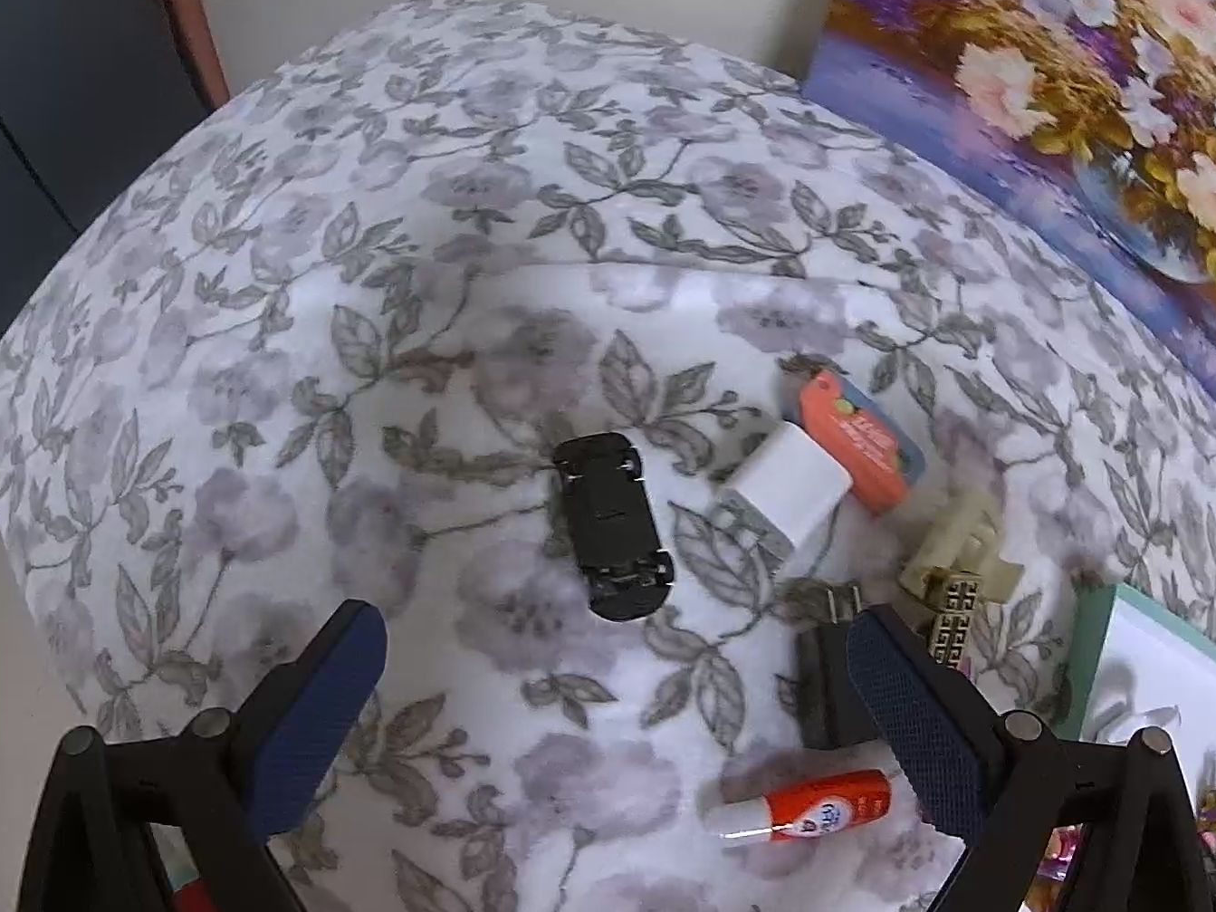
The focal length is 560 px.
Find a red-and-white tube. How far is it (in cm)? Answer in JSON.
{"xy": [802, 804], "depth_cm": 17.0}
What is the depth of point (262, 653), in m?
0.20
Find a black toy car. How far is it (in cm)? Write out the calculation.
Location: (613, 524)
Opposite edges: (584, 437), (641, 617)
Size in the image = √((641 − 584)² + (617 − 437)²) = 189 px
Physical size ≈ 7.4 cm
Depth = focal length × physical size / size in the image = 560 × 7.4 / 189 = 21.9 cm
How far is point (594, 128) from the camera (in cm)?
35.1
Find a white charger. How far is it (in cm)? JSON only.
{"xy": [783, 497], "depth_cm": 21.6}
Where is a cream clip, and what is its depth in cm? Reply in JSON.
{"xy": [961, 543], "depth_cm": 20.6}
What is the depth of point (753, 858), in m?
0.18
